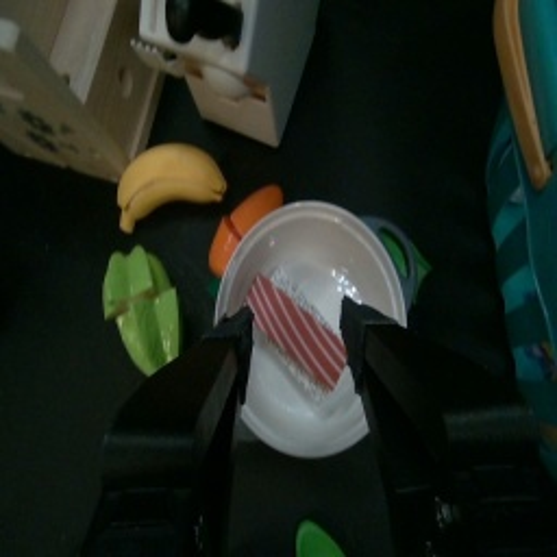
Give me the depth of the surface at [475, 27]. Answer in a sentence.
The surface at [475, 27] has a depth from the camera of 31.2 cm.
What depth does the camera see the surface at [77, 316] at? Answer in a sentence.
The distance from the camera to the surface at [77, 316] is 29.6 cm.
What's the distance to the surface at [436, 283] from the camera position? Answer in a sentence.
The surface at [436, 283] lies at roughly 26.6 cm from the camera.
What's the camera's distance to the surface at [403, 59]? Answer in a sentence.
The image puts the surface at [403, 59] at a depth of 31.3 cm.
Estimate how far from the lens the surface at [114, 516] is. Answer in a sentence.
The estimated depth of the surface at [114, 516] from the camera is 6.7 cm.
